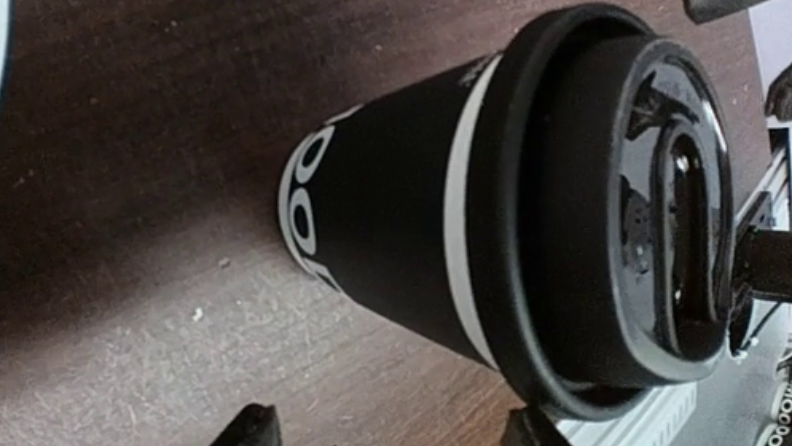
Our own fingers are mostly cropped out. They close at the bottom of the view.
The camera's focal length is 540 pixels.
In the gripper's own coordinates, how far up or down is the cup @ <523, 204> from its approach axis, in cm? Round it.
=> Up by 4 cm
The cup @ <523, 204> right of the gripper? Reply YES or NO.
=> YES
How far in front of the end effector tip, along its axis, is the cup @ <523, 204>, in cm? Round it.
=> Roughly 1 cm
